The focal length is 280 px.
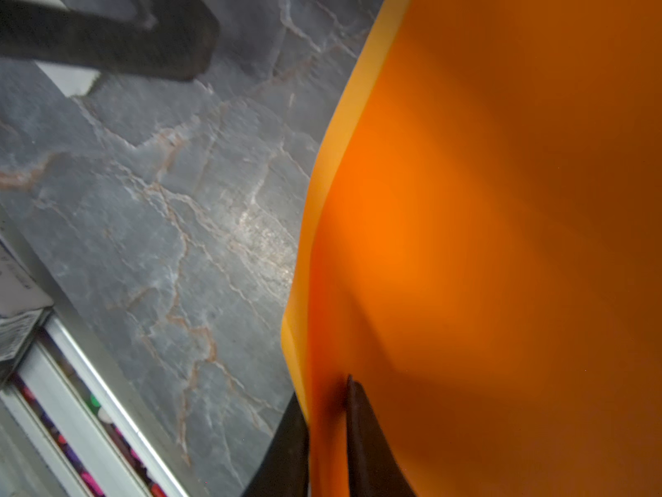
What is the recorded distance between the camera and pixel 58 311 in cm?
12.7

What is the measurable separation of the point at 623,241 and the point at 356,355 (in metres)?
0.083

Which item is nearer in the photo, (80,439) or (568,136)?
(568,136)

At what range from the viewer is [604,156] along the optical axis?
77mm

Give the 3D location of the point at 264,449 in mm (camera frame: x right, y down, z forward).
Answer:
(-26, 73, 111)

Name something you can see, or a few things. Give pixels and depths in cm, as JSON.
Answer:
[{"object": "orange paper sheet", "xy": [528, 215], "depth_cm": 8.2}]

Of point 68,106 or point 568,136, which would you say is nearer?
point 568,136

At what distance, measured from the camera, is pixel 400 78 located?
8.4 centimetres

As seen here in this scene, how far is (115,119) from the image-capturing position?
4.19 inches

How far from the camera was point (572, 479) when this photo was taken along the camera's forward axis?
3.51 inches

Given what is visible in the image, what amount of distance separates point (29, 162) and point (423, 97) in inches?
6.36

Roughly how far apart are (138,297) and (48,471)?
0.345 feet

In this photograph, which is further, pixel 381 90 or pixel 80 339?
pixel 80 339

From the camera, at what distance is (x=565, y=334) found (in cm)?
8.4

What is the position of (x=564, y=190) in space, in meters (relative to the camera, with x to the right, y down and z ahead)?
(0.066, -0.016, 0.080)

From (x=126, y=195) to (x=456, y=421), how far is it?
0.470ft

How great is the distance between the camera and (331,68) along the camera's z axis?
0.293ft

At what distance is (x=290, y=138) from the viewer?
94mm
